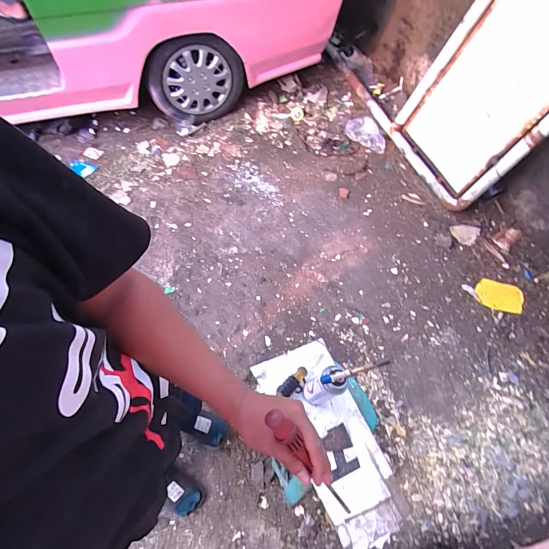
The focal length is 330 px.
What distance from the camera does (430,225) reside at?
1.645m

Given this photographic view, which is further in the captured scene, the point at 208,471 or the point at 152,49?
the point at 152,49

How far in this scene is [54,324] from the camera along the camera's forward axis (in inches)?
7.86

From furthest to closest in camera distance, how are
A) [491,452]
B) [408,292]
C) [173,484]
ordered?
[408,292], [491,452], [173,484]

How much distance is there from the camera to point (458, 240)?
1.600 meters

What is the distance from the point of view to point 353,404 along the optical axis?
0.856 m

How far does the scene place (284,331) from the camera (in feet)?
4.730

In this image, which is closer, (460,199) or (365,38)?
(460,199)

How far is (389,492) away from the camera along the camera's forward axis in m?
0.760

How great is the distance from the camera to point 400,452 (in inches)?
46.92

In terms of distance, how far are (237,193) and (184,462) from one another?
1.234 meters

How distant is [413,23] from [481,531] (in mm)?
2421

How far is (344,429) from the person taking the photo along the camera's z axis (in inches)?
32.56

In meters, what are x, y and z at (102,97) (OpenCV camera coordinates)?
(-0.866, -0.893, 1.650)

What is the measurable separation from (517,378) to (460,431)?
0.342 m

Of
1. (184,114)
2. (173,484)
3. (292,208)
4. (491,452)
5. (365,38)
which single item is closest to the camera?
(173,484)

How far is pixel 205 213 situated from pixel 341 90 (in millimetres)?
1193

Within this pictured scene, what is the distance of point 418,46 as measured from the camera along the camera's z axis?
1871 millimetres

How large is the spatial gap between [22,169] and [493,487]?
1527 millimetres

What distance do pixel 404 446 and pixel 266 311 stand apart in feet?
2.432

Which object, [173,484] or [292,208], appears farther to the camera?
[292,208]

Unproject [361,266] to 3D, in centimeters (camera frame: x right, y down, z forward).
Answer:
(40.1, -3.5, 151.9)

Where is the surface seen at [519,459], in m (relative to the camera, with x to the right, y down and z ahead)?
(0.878, 0.660, 1.172)
